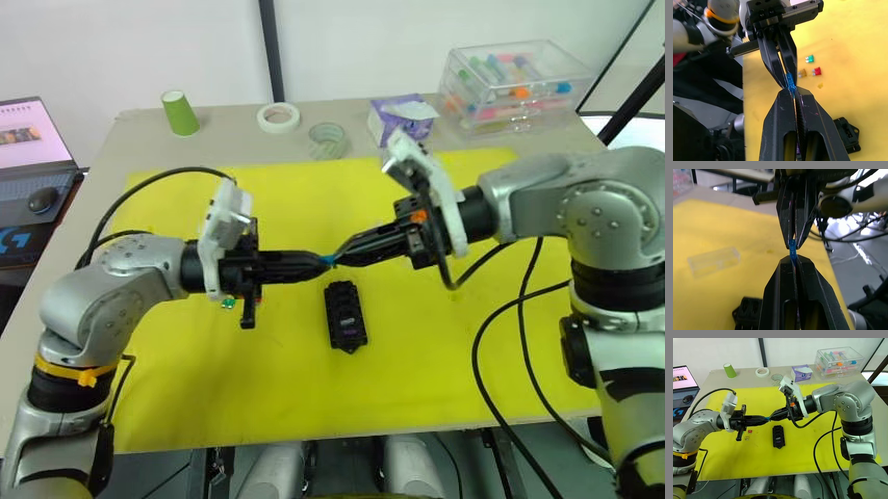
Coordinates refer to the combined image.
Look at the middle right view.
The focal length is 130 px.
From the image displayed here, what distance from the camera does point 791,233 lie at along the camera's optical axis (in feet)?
0.314

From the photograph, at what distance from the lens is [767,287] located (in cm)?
6.5

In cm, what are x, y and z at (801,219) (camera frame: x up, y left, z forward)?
(2.1, -1.5, 9.4)

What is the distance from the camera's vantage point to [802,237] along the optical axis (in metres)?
0.093

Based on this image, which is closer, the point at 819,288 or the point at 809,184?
the point at 819,288

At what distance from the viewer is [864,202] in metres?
0.266

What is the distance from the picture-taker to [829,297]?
0.197 feet

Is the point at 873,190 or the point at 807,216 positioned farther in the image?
the point at 873,190

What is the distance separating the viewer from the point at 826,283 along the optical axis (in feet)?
0.221

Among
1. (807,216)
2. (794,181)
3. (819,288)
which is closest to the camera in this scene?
(819,288)

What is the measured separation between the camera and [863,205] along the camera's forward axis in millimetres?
269

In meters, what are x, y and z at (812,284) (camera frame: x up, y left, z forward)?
(-0.017, -0.016, 0.064)

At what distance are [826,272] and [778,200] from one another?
10.19 inches

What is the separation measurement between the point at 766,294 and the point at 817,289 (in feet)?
0.078

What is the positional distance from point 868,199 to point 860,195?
0.018 metres

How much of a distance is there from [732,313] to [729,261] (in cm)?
11.1

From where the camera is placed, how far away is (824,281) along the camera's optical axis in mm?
68
